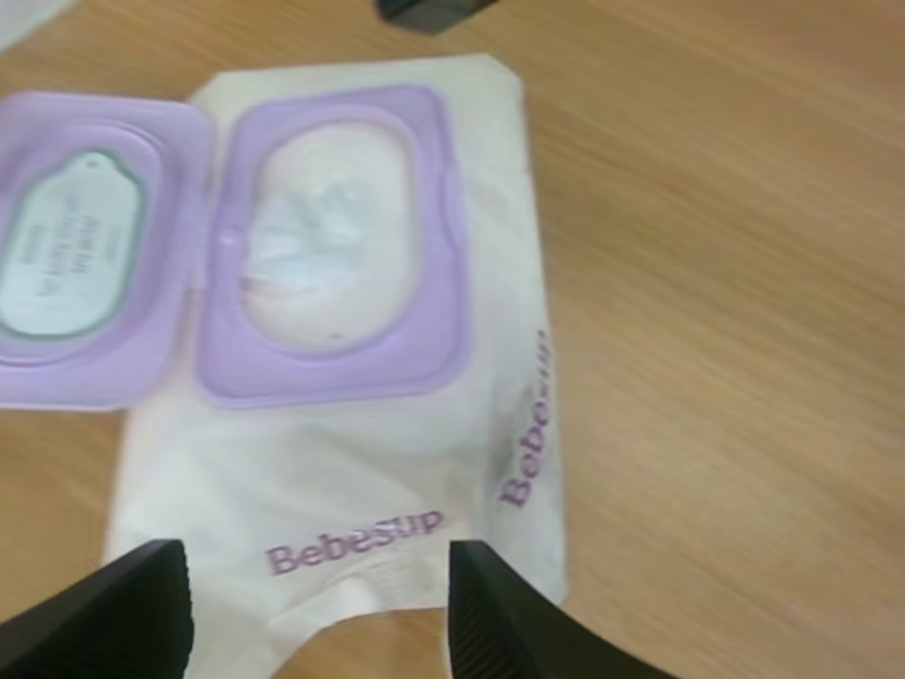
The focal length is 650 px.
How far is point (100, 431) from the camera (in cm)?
22.6
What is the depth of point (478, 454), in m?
0.143
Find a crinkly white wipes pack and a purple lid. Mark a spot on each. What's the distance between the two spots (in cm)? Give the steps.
Crinkly white wipes pack: at (369, 235), depth ≈ 16.8 cm
Purple lid: at (47, 280), depth ≈ 16.7 cm
Gap in the image plane ≈ 8.5 cm
Depth gap = 16.8 − 16.7 = 0.1 cm
Total distance = √(gap in the image plane² + depth gap²) = √(8.5² + 0.1²) = 8.5 cm
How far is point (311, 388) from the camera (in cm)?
14.8
